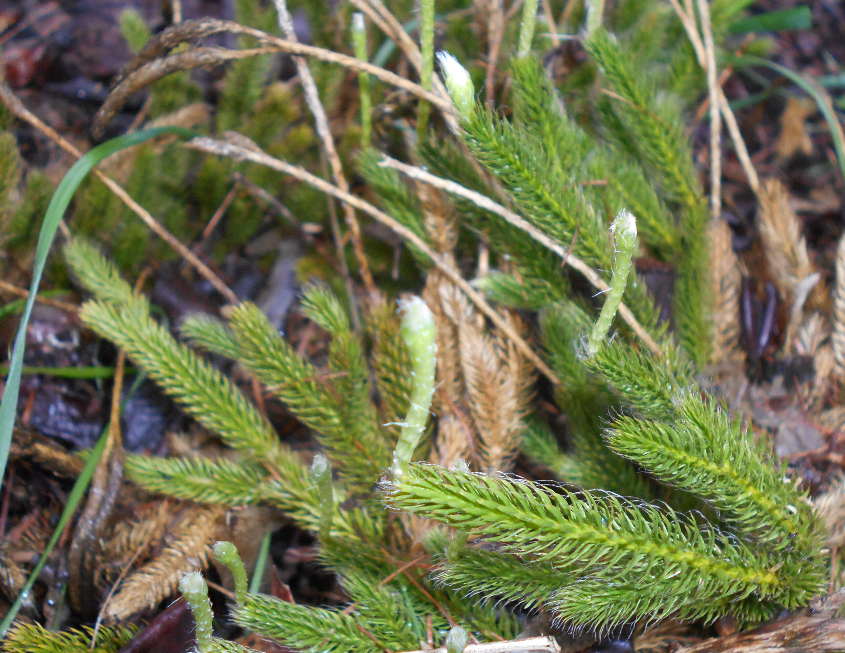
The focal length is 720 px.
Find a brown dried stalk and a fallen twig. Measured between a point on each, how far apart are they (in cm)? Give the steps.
Brown dried stalk: pixel (386, 221), depth ≈ 11.6 cm
Fallen twig: pixel (532, 233), depth ≈ 10.5 cm
Offset in the image plane ≈ 2.2 cm
Depth offset = 11.6 - 10.5 = 1.1 cm
Total distance = √(offset in the image plane² + depth offset²) = √(2.2² + 1.1²) = 2.5 cm
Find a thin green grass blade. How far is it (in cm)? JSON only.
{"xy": [775, 21], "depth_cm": 15.1}
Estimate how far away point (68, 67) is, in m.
0.158
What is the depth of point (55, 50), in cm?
15.8
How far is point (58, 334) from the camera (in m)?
0.128
